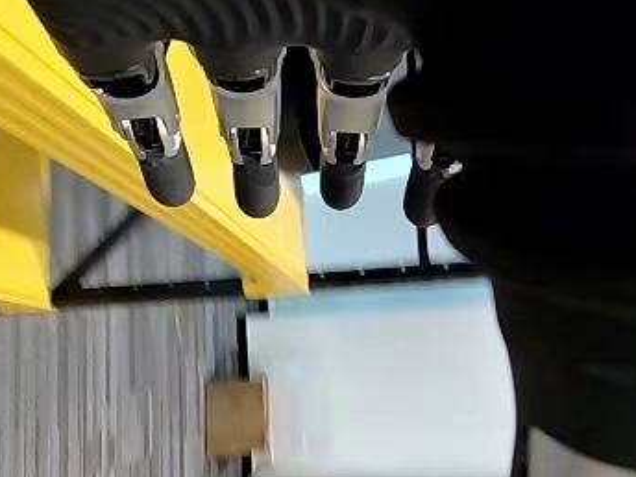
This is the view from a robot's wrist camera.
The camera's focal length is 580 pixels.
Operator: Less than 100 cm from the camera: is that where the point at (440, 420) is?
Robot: nope
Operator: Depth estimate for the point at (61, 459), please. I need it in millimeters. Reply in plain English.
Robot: Relative to the camera, the point at (61, 459) sits at a depth of 950 mm.
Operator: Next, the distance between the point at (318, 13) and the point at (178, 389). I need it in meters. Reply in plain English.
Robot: The direct distance between the point at (318, 13) and the point at (178, 389) works out to 1.377 m.
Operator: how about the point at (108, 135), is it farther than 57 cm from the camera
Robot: nope
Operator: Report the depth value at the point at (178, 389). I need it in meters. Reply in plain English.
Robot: The point at (178, 389) has a depth from the camera of 1.360 m.
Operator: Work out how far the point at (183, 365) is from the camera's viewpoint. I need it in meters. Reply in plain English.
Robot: The range from the camera to the point at (183, 365) is 1.409 m.
